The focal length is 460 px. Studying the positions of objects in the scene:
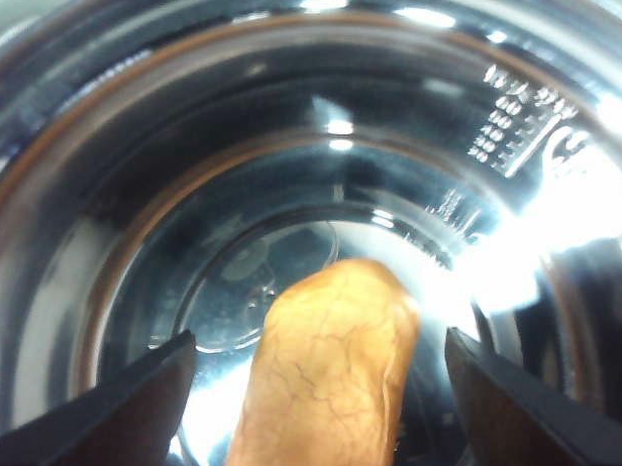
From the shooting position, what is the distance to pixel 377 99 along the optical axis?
0.159 metres

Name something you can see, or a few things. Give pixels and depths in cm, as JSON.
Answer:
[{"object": "potato", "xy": [327, 381], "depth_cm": 12.1}]

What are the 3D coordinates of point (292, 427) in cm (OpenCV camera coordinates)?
(-0.5, 5.1, 11.9)

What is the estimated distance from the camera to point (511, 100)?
0.453ft

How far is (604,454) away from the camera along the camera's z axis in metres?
0.069

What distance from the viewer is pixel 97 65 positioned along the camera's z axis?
13.2cm

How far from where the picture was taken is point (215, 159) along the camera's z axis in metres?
0.180

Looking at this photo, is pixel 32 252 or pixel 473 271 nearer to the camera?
pixel 32 252

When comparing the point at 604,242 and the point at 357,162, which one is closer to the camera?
the point at 604,242

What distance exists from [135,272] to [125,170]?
0.153ft

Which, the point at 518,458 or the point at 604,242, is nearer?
the point at 518,458

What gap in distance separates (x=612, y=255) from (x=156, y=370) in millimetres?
129

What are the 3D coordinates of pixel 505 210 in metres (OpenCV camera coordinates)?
(0.071, -0.008, 0.165)

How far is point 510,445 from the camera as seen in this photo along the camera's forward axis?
91mm

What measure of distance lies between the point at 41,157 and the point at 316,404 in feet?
0.353

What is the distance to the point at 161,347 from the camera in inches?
4.46

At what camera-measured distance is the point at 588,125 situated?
125 mm

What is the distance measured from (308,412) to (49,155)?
0.107 m
